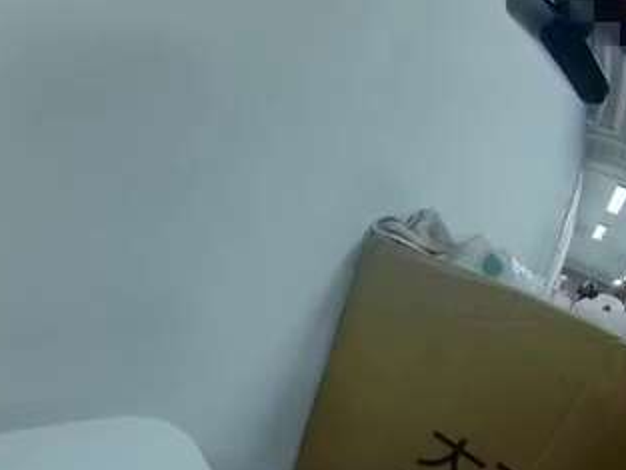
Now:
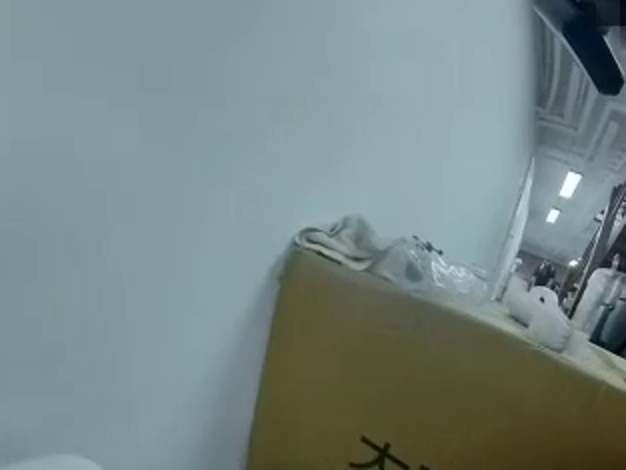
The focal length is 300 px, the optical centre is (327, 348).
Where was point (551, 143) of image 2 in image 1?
[600, 156]
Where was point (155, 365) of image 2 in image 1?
[228, 341]
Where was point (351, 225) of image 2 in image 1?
[426, 217]
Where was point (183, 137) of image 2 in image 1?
[282, 108]
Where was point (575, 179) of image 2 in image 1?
[623, 194]
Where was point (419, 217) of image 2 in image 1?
[479, 220]
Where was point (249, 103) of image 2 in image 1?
[342, 85]
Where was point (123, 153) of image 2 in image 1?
[225, 114]
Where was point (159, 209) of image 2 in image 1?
[253, 177]
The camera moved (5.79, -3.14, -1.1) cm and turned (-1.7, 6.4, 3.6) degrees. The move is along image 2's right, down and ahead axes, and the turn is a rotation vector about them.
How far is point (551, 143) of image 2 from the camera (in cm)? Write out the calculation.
Same point in image 1: (600, 156)
Lens distortion: too large to triangulate
Depth by eye ≈ 284.4 cm
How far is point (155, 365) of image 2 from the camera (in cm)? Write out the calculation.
Same point in image 1: (228, 341)
Lens distortion: too large to triangulate
Depth by eye ≈ 34.8 cm
